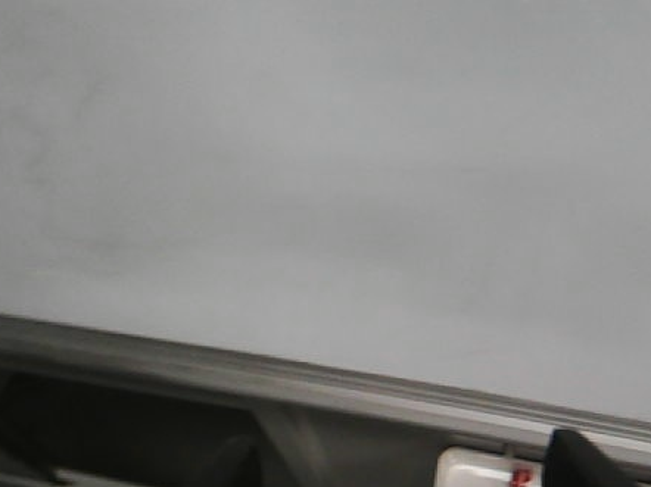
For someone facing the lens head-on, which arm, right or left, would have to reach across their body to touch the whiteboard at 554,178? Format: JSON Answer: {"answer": "right"}
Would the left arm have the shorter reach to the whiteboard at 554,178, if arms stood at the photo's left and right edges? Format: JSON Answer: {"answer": "no"}
